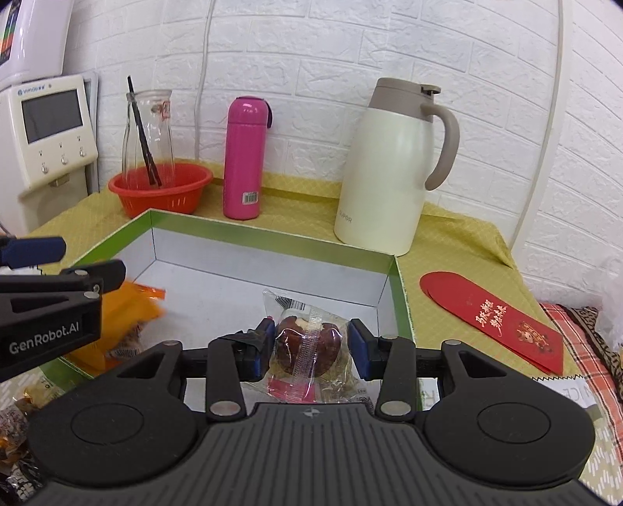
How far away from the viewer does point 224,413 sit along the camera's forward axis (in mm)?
54

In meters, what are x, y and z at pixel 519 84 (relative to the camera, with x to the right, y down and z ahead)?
(0.378, -0.309, 0.363)

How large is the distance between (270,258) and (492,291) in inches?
12.98

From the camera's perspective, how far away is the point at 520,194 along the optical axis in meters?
0.461

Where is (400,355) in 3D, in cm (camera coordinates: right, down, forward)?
(2.7, 3.2, 8.2)

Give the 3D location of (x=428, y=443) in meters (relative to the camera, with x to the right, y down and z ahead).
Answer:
(0.023, 0.037, 0.044)

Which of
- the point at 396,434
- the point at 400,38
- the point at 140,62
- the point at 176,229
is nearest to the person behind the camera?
the point at 396,434

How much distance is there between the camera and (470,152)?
0.446 metres

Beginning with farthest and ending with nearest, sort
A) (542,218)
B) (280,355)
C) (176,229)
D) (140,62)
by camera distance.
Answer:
(542,218) → (140,62) → (176,229) → (280,355)

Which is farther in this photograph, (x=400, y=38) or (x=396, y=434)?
(x=400, y=38)

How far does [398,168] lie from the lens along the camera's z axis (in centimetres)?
36.8

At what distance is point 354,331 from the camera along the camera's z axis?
12.0 centimetres

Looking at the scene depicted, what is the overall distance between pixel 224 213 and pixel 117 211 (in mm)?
204

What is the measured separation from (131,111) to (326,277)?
0.378 meters

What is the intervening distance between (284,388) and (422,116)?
1.193ft

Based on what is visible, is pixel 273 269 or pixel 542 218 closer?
pixel 273 269

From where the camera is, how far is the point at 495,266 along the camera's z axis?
17.98 inches

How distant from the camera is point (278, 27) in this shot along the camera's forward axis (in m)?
0.387

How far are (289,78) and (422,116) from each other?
0.780 ft

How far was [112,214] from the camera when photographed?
1.355 feet

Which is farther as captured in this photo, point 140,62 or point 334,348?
point 140,62

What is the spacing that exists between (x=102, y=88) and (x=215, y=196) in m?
0.405

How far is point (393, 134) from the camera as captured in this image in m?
0.354
